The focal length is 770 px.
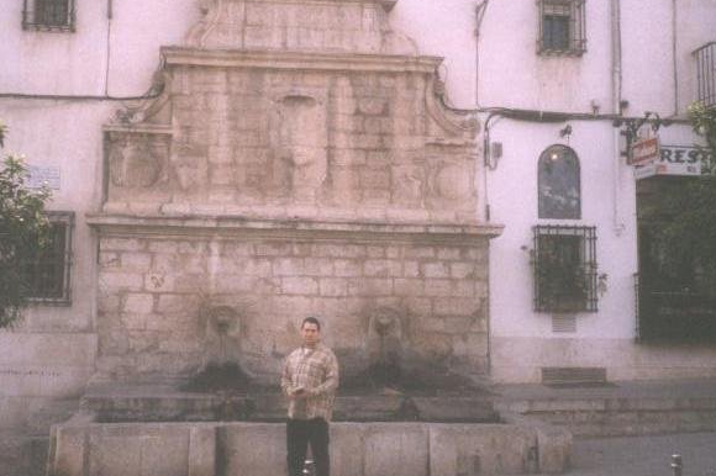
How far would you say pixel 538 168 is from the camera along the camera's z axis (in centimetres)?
1312

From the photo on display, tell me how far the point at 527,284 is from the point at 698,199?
475cm

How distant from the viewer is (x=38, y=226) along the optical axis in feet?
22.2

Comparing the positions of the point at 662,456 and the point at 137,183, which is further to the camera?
the point at 137,183

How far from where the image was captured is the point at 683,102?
13.7 metres

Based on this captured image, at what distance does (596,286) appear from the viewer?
12997 millimetres

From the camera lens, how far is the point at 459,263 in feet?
40.6

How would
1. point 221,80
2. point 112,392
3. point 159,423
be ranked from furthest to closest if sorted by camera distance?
point 221,80 → point 112,392 → point 159,423

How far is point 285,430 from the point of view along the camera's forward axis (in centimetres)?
835

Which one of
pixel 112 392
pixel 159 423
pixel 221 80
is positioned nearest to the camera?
pixel 159 423

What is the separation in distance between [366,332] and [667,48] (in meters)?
7.34

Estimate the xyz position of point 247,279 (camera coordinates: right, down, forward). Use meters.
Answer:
(-1.72, 0.64, 11.77)

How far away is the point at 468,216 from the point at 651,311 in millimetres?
3509

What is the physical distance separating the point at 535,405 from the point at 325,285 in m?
3.59

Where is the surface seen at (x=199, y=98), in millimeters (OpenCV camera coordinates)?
(-2516, -2216, 12060)

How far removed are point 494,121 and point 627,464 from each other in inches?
236

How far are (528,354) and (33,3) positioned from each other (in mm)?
9836

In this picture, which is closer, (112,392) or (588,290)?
(112,392)

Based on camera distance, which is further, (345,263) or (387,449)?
(345,263)

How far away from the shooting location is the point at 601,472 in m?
9.03

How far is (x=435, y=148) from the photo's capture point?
12.7m

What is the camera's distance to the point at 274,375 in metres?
11.6

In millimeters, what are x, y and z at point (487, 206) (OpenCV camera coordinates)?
(2122, -515, 12815)
